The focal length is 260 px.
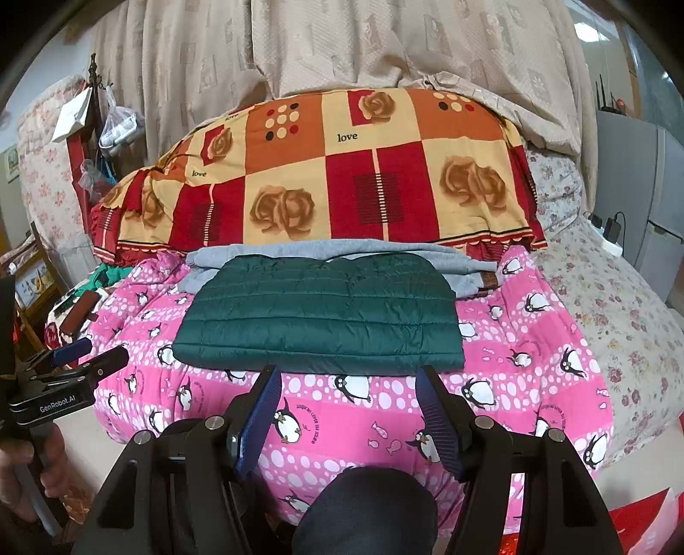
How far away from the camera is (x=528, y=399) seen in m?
0.294

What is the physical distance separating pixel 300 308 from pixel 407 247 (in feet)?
1.157

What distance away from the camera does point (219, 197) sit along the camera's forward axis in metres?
0.721

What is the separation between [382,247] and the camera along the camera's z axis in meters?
0.616

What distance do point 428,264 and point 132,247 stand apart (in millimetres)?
836

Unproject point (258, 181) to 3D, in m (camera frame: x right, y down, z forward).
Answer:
(-0.255, -0.358, 0.691)

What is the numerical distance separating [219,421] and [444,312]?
0.338 metres

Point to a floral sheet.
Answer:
(607, 308)

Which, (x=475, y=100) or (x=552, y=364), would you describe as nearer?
(x=552, y=364)

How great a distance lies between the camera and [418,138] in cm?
57.4

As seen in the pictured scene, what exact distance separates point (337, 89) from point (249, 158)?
1.212ft

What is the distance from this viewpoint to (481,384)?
327 millimetres

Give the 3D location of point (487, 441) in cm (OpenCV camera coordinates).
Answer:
(4.3, 4.2, 6.3)

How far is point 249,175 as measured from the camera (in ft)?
2.279

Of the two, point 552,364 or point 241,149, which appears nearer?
point 552,364

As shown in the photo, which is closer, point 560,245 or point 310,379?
point 310,379

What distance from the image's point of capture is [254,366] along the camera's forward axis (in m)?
0.357

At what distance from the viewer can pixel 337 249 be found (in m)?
0.630
